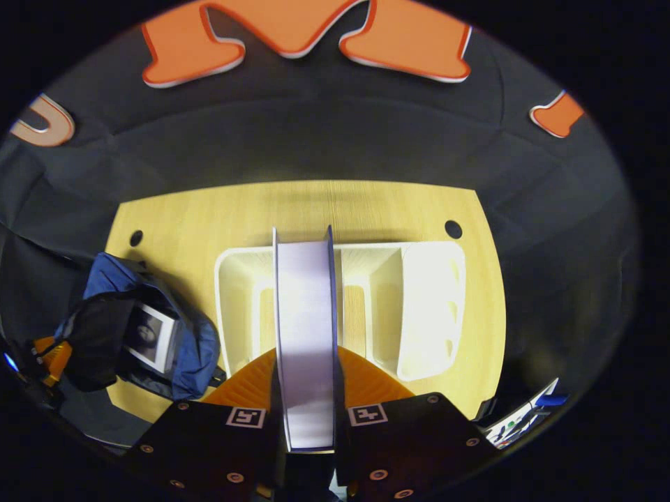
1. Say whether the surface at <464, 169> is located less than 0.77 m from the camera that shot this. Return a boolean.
true
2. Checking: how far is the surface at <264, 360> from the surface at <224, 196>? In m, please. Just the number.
0.530
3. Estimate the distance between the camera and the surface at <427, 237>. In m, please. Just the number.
0.533
